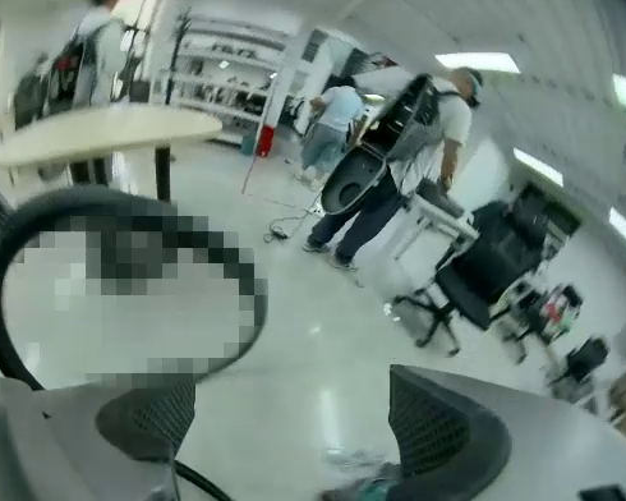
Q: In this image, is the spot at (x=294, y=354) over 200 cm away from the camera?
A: no
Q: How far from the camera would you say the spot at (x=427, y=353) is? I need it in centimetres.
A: 122 cm
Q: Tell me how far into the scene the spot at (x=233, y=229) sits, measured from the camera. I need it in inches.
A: 58 in
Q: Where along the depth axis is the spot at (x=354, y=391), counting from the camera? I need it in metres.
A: 0.84 m
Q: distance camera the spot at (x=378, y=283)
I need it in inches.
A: 65 in
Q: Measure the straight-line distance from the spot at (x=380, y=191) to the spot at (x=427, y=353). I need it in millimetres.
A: 1182 mm
